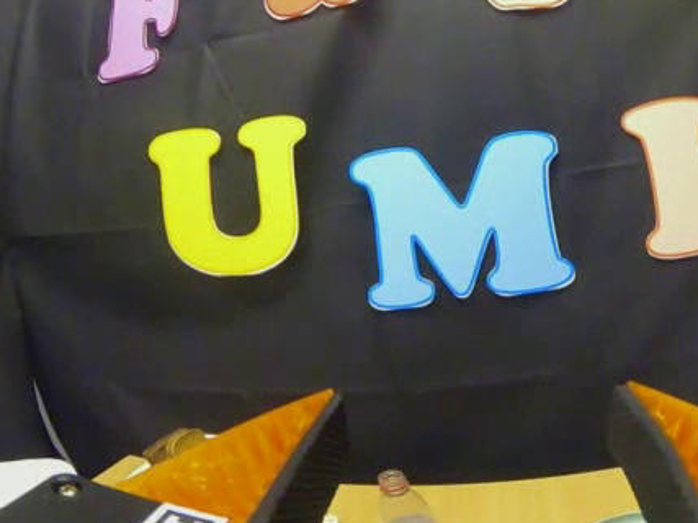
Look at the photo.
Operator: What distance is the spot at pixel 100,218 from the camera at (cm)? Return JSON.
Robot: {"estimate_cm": 108.9}
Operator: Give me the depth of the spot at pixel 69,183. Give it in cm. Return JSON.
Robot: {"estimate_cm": 108.0}
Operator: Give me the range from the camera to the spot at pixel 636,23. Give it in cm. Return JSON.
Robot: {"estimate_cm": 76.8}
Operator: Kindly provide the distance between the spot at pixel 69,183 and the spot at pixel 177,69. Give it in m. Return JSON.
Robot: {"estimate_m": 0.383}
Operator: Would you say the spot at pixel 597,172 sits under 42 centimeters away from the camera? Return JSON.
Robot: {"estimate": false}
